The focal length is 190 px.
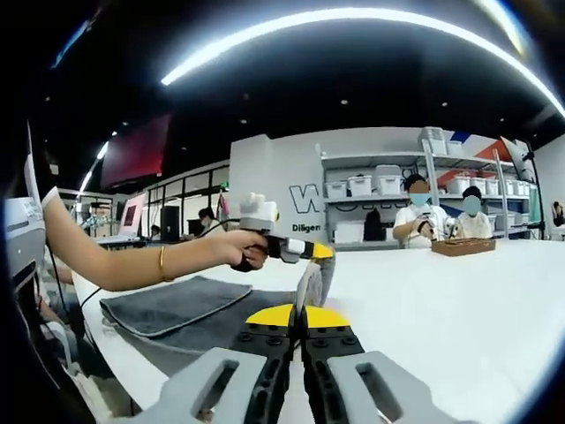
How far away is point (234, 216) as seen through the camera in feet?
10.15

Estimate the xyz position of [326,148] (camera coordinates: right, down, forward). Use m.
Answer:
(0.568, -1.207, 2.930)

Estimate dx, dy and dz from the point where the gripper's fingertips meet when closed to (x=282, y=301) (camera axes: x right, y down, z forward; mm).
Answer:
(-31, 116, 242)

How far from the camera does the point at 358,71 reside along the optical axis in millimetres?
1586

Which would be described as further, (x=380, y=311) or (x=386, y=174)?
(x=386, y=174)

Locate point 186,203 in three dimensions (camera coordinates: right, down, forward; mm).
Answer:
(-2840, -467, 4443)

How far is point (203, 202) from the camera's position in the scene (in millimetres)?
4229

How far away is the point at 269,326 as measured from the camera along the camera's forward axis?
0.266 ft

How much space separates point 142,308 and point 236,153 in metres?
3.34

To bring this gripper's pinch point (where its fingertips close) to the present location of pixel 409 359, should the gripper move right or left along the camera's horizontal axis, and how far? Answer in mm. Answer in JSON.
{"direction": "right", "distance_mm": 126}

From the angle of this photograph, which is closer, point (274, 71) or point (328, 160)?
point (274, 71)

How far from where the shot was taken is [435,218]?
1130mm

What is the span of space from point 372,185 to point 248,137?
2.34 meters

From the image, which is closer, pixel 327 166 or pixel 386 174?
pixel 386 174

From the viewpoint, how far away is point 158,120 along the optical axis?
69.9 centimetres

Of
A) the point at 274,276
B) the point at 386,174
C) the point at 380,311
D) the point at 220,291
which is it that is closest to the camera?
the point at 380,311

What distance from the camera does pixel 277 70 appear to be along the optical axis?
165.4cm

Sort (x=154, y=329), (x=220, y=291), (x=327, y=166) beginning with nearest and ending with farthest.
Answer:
(x=154, y=329) < (x=220, y=291) < (x=327, y=166)

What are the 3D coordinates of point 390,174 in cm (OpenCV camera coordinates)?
(124.5, -58.8, 208.1)

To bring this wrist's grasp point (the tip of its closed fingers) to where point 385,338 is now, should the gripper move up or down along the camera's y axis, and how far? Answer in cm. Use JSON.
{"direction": "down", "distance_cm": 10.9}

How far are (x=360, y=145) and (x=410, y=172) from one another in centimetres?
94.4

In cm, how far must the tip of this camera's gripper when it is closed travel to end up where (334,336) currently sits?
5.6

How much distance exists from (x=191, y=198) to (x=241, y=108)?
3.02 m

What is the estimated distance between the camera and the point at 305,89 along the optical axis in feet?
6.56

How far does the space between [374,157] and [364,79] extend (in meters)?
1.06

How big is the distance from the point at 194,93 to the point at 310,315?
9.132 feet

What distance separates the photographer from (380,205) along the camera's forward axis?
103.46 inches
